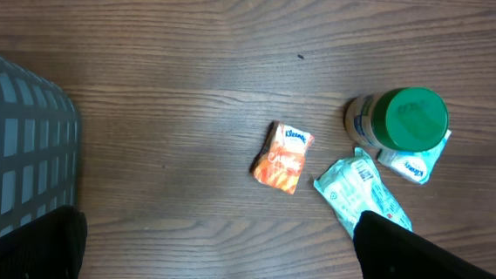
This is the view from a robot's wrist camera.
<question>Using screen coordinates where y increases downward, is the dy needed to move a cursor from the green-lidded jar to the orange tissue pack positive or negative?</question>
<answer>positive</answer>
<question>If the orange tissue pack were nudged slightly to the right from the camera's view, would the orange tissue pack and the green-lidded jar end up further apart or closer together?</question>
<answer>closer together</answer>
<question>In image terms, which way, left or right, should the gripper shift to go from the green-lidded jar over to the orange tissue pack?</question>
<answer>left</answer>
